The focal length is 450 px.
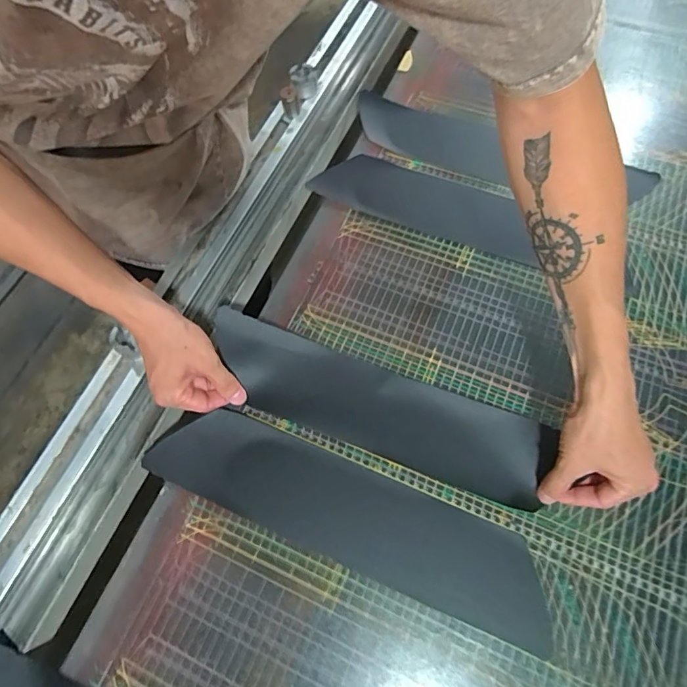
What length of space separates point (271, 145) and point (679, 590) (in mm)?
693

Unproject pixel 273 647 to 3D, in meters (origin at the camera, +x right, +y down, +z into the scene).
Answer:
(-0.064, 0.279, 0.412)

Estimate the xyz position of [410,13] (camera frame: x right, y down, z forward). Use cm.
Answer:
(4.1, -20.2, 27.5)

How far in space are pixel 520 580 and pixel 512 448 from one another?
0.396 ft

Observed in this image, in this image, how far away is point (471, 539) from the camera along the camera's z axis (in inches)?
17.25

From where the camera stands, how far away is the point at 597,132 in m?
0.320

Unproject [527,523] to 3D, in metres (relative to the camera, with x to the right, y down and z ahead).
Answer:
(0.180, 0.176, 0.439)

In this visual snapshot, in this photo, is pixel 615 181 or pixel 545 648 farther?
pixel 545 648

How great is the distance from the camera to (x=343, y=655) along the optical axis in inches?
15.97

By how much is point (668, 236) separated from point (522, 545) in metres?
0.422

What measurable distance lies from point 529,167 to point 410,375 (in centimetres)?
24.4

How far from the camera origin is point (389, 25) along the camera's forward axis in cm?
71.8

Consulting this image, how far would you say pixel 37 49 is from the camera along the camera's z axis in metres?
0.229

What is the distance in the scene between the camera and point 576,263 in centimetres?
35.3

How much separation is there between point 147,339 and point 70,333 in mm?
1181

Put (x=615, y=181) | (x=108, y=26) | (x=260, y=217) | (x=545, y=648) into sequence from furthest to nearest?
(x=260, y=217), (x=545, y=648), (x=615, y=181), (x=108, y=26)

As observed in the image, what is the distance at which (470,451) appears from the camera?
464 mm

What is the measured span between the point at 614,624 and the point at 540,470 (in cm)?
14.1

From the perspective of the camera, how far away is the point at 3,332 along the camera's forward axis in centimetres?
141.2

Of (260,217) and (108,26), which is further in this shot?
(260,217)

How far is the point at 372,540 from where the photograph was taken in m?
0.442

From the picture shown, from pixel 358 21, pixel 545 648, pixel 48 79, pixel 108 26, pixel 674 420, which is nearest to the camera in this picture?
pixel 108 26

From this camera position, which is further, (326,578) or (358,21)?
(358,21)
